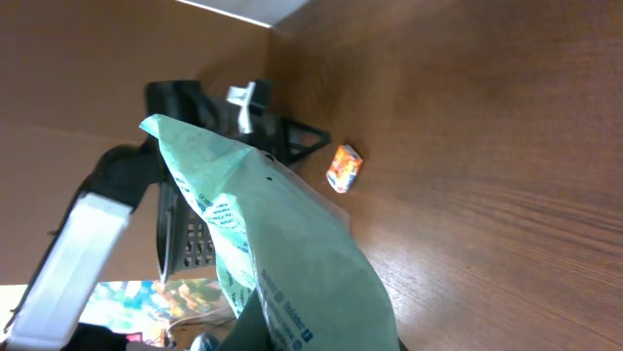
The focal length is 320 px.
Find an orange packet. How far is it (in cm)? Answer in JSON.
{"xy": [343, 171], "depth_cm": 56.1}
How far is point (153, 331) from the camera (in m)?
2.501
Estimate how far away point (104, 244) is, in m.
0.353
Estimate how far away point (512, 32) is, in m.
0.343
